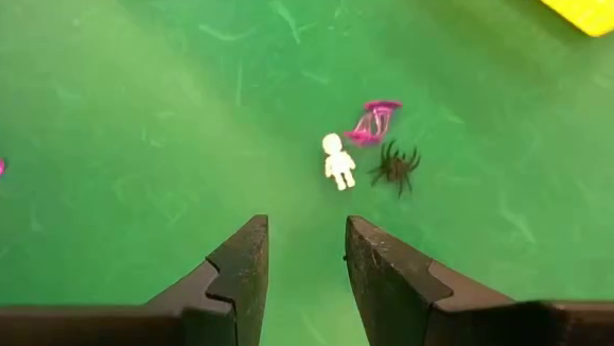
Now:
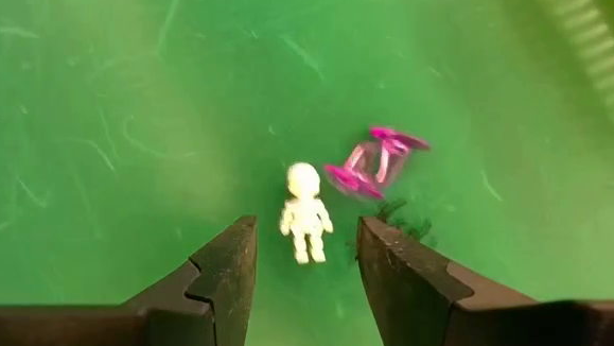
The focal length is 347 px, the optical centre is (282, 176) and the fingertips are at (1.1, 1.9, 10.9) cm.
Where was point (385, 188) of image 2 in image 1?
[382, 136]
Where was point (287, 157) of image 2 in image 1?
[320, 134]
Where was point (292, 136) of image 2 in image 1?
[318, 122]
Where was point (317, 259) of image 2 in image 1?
[350, 185]
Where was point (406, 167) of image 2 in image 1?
[392, 120]
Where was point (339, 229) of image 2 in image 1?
[359, 166]
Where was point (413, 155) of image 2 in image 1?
[394, 112]
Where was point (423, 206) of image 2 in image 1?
[409, 140]
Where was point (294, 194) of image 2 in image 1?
[328, 154]
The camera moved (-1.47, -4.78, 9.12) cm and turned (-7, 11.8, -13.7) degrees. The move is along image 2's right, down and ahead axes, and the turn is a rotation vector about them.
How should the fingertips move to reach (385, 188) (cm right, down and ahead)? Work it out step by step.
Same point in image 1: (382, 136)
Lens distortion: small
With the camera's turn undone = (382, 136) rotated by (7, -11.8, 13.7) degrees = (321, 111)
Disparity in y = 111 - 188 = -77 px
Pixels from centre = 111 - 176 = -65 px
Depth = (focal length × move down - pixels from centre × move ahead) / disparity = (347 × (-4.78) - (-65) × 9.12) / (-77) = (-1658.66 - (-592.8)) / (-77) = -1065.86 / (-77) = 13.8 cm
Right of the camera = (x - centre x) × depth / focal length = (385 - 282) × 13.8 / 347 = 4.1 cm
Down from the camera = (y - centre y) × depth / focal length = (188 - 176) × 13.8 / 347 = 0.5 cm
From the fingertips = (right, down, depth) - fingertips = (4.1, 0.5, 13.8) - (1.1, 1.9, 10.9) = (3.0, -1.4, 2.9) cm
Between the fingers? no
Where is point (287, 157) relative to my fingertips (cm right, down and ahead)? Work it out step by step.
Same point in image 1: (320, 134)
Lens distortion: small
With the camera's turn undone = (320, 134) rotated by (7, -11.8, 13.7) degrees = (263, 93)
Disparity in y = 93 - 157 = -64 px
Pixels from centre = 93 - 176 = -83 px
Depth = (focal length × move down - pixels from centre × move ahead) / disparity = (347 × (-4.78) - (-83) × 9.12) / (-64) = (-1658.66 - (-756.96)) / (-64) = -901.7 / (-64) = 14.1 cm
Right of the camera = (x - centre x) × depth / focal length = (287 - 282) × 14.1 / 347 = 0.2 cm
Down from the camera = (y - centre y) × depth / focal length = (157 - 176) × 14.1 / 347 = -0.8 cm
From the fingertips = (right, down, depth) - fingertips = (0.2, -0.8, 14.1) - (1.1, 1.9, 10.9) = (-0.9, -2.7, 3.2) cm
Between the fingers? no
